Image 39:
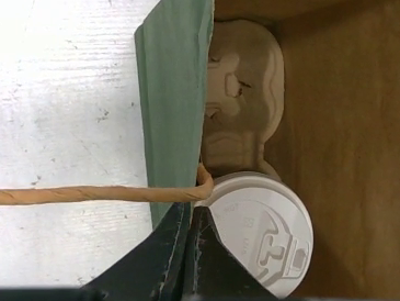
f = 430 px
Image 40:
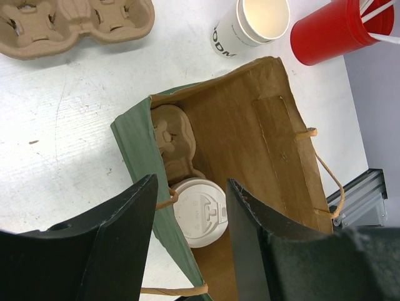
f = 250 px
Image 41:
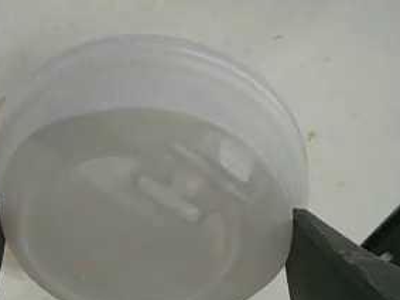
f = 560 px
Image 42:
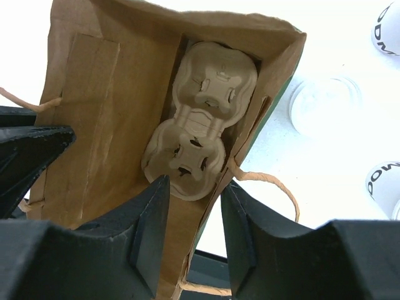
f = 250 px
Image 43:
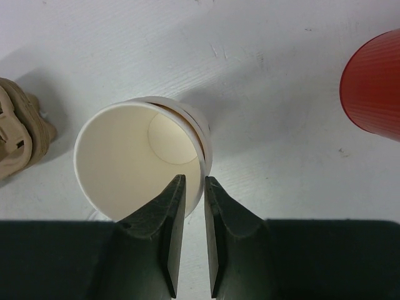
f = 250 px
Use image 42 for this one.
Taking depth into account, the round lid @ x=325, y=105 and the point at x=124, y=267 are thirty-five centimetres apart.
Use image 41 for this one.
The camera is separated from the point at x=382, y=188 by forty-eight centimetres.
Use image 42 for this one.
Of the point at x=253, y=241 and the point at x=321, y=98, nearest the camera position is the point at x=253, y=241.
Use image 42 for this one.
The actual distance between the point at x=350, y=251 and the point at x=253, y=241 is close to three centimetres.
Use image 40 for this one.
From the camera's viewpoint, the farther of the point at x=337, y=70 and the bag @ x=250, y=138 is the point at x=337, y=70.
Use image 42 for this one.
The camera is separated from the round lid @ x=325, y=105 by thirty-four centimetres.
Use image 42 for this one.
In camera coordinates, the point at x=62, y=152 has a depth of sixteen centimetres.
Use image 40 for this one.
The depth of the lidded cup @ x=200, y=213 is thirty-one centimetres.
